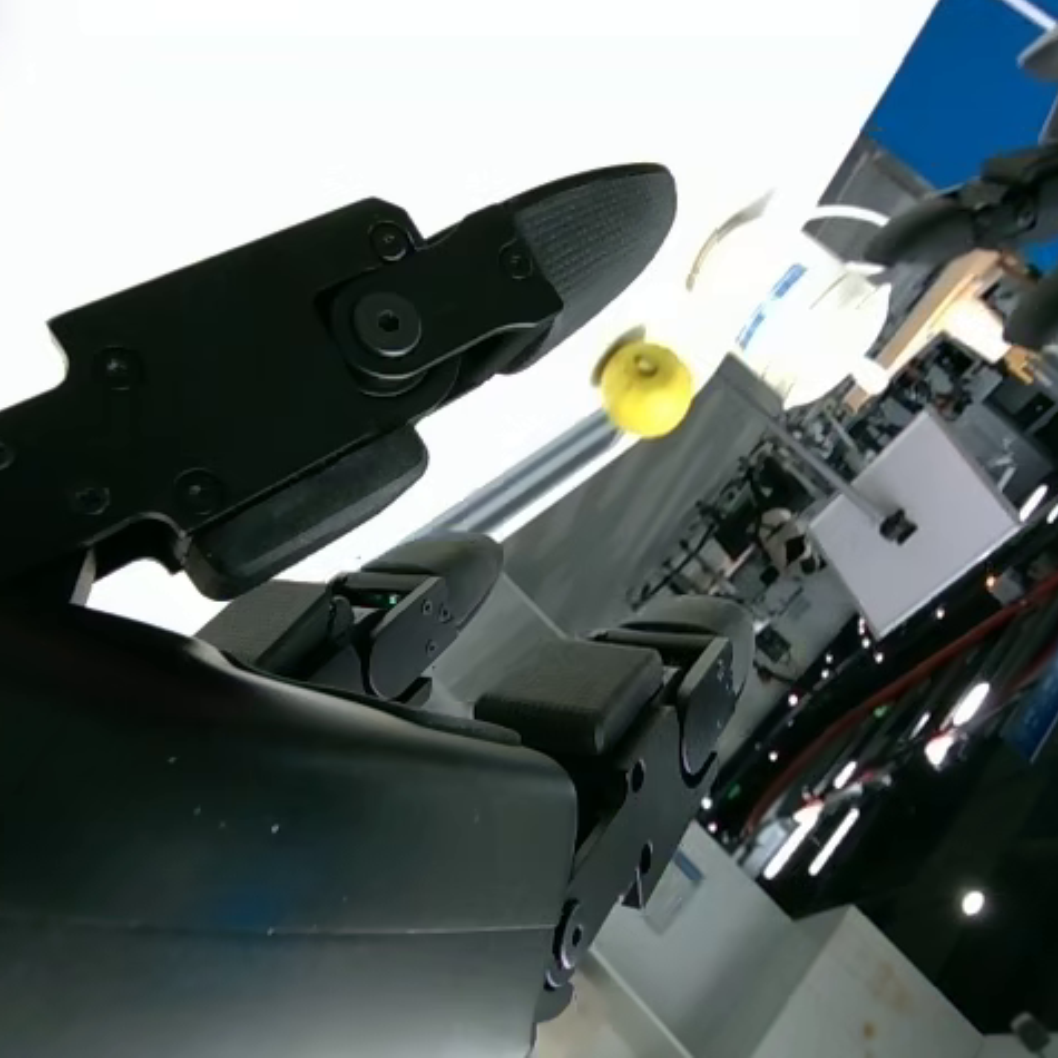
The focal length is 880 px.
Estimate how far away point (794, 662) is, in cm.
568.6
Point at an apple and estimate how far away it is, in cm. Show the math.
Position in the image: (647, 384)
Edge pixels: (610, 421), (677, 355)
Span in pixels = sqrt((677 - 610)**2 + (421 - 355)**2) = 94 px
Real span ~ 5.5 cm
Distance from the camera = focal length * real span / span in pixels = 880 * 5.5 / 94 = 51.5 cm
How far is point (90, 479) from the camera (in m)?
0.070
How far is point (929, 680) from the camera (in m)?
5.253
